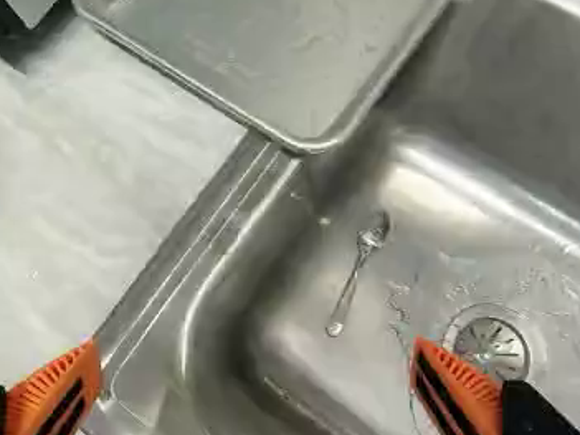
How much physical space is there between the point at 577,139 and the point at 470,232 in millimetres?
135

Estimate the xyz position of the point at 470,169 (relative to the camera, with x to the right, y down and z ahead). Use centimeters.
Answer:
(20.3, -5.2, 47.6)

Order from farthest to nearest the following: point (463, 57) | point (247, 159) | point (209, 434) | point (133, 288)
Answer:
point (463, 57)
point (247, 159)
point (133, 288)
point (209, 434)

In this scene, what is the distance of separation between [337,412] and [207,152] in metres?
0.323

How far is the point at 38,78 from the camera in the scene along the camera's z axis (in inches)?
12.06

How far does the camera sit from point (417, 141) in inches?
18.63

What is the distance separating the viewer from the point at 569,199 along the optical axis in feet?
1.470

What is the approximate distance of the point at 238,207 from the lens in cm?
28.3

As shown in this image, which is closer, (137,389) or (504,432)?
(504,432)

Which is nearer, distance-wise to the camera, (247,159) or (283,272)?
(247,159)

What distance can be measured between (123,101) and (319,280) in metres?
0.285

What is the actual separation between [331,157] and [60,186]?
207mm

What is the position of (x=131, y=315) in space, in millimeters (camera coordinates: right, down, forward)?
(-111, 68, 261)

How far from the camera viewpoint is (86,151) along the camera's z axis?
0.961 ft

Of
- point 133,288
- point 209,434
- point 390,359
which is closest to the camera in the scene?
point 209,434

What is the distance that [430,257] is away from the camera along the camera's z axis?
0.479 meters

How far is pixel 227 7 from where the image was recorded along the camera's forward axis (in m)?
0.316

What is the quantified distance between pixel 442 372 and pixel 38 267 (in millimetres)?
269

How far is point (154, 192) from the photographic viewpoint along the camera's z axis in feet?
0.938

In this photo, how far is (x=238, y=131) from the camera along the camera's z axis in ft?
0.979

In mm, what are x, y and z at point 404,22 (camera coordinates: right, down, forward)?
(82, -142, 314)

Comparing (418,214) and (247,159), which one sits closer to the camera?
(247,159)

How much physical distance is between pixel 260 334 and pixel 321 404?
10.4 cm
